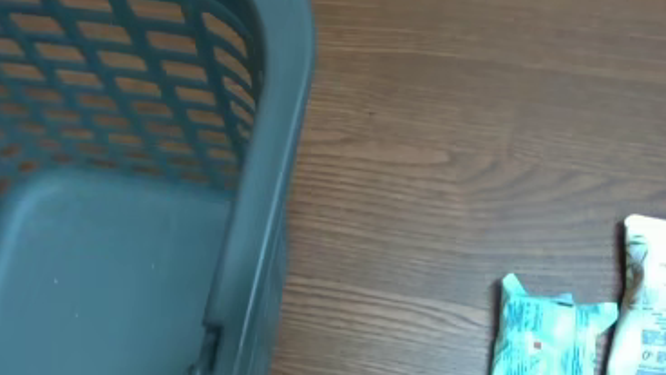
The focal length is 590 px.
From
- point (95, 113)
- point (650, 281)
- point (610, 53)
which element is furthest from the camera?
point (610, 53)

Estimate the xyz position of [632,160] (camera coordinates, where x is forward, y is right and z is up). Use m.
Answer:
(0.471, 0.241, 0.021)

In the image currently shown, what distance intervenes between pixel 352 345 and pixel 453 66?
0.250 meters

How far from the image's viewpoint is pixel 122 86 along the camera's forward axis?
33.5cm

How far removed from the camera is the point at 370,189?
479mm

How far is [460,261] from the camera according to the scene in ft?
1.487

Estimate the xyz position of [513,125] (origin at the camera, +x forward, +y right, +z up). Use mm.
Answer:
(489, 149, 50)

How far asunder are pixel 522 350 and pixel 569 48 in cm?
26.6

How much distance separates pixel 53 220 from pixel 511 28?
0.411 metres

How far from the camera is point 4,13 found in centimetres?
28.8

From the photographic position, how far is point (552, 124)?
487 millimetres

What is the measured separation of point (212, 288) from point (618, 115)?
1.381 feet

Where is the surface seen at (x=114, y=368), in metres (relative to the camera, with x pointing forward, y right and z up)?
(0.419, -0.159, -0.132)

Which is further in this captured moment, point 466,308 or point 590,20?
point 590,20

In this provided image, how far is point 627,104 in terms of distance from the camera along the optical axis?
48.8 centimetres

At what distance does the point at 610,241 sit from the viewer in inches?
17.70

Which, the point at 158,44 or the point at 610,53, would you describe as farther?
the point at 610,53

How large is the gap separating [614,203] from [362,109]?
216 mm

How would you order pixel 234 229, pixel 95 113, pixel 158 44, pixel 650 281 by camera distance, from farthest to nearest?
pixel 650 281
pixel 95 113
pixel 158 44
pixel 234 229

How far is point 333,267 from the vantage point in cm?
45.9

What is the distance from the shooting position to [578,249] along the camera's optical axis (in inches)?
17.71

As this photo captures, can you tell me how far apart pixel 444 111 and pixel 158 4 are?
281mm
